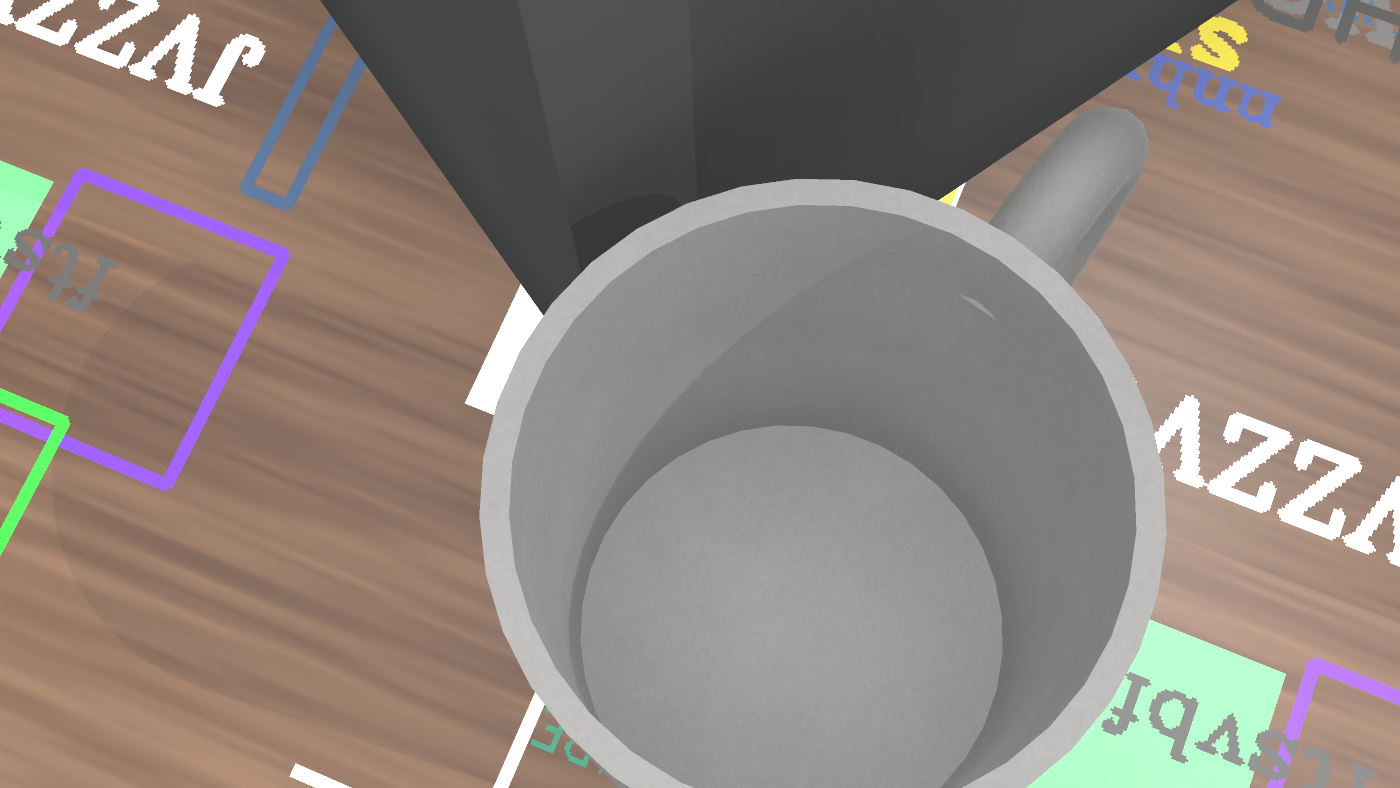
### depth from camera for the mug at (833, 486)
about 271 millimetres

### i need the depth for point (667, 463)
about 272 millimetres

### Tell me the distance from the camera to point (1382, 306).
about 282 millimetres

### Does point (807, 756) appear deeper in the image than point (773, 206)? Write 1 for yes and 0 for no.
1

### Estimate the real-world distance between the mug at (833, 486) and point (667, 463).
about 26 millimetres

### What's the depth to point (885, 544)?
about 269 millimetres

